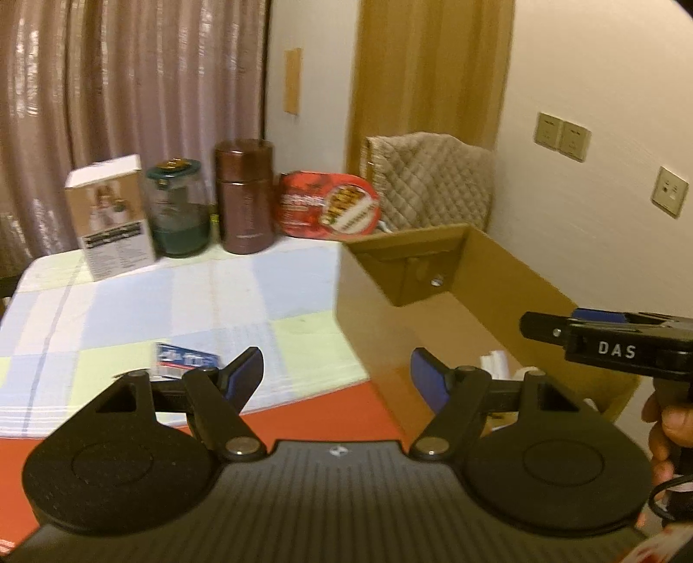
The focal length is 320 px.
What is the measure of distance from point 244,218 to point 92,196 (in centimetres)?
27.4

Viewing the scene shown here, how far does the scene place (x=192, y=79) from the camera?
1048 millimetres

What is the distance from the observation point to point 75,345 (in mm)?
346

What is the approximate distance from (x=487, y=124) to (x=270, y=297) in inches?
31.13

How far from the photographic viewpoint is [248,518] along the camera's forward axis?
4.0cm

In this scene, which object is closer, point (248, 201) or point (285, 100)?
point (248, 201)

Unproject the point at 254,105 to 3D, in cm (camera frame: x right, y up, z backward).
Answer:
(-36.6, 73.7, -123.6)

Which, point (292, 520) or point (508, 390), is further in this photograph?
point (508, 390)

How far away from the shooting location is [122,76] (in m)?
0.916

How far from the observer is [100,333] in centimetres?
37.6

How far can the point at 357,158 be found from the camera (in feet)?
2.305

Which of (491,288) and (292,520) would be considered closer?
(292,520)

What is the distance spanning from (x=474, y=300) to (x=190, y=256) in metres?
0.501

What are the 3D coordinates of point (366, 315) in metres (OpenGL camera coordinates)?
(0.029, -0.043, -0.348)

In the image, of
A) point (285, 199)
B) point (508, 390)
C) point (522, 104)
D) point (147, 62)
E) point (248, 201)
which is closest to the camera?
point (508, 390)

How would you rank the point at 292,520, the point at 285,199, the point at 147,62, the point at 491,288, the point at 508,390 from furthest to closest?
the point at 147,62 → the point at 285,199 → the point at 491,288 → the point at 508,390 → the point at 292,520

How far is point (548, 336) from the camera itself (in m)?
0.171

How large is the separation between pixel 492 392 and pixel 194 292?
18.75 inches

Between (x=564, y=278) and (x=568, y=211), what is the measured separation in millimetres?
185

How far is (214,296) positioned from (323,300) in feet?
0.556

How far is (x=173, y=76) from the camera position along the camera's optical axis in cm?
101.5

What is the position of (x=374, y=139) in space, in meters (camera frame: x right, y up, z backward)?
(0.076, 0.295, -0.654)

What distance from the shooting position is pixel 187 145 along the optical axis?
47.59 inches
